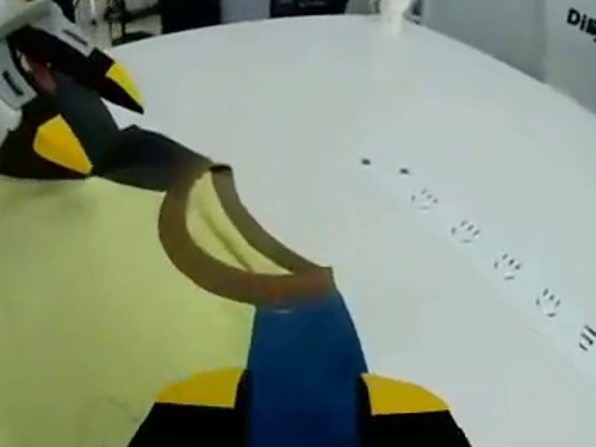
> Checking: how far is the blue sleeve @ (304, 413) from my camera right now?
0.145 metres
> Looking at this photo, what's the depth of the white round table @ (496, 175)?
0.307 metres
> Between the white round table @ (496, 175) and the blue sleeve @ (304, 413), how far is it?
0.280 metres
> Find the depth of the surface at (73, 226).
0.213 metres
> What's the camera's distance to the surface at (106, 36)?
2.813 metres
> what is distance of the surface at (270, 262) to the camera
0.208 metres
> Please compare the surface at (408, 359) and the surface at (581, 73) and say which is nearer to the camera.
the surface at (408, 359)
